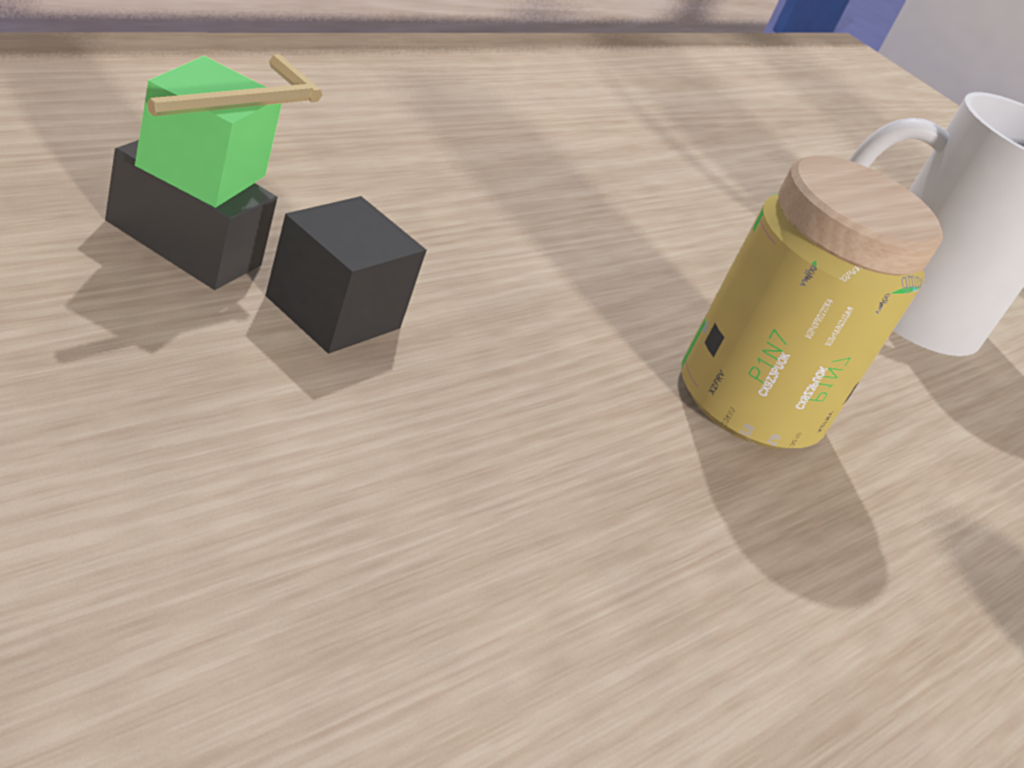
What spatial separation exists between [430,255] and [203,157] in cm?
12.2

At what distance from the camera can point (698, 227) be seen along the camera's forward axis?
2.025ft

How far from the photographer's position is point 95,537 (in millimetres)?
335

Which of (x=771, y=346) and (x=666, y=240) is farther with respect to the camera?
(x=666, y=240)

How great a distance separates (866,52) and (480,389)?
66.9cm

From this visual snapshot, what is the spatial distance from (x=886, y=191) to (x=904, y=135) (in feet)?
0.435

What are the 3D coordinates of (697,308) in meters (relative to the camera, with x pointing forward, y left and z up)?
(0.551, -0.087, 0.035)

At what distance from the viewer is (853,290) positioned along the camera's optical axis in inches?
16.79

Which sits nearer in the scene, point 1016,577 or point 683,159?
point 1016,577

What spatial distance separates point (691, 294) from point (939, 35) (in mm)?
617

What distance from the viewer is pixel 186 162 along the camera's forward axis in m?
0.419

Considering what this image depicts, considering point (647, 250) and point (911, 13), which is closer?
point (647, 250)

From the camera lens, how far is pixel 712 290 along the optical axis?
56.9cm

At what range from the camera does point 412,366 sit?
0.445m

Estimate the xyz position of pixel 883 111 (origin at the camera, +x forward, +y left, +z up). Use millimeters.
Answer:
(868, -275, 202)

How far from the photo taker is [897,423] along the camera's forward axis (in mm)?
529

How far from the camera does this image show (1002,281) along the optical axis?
0.571 m
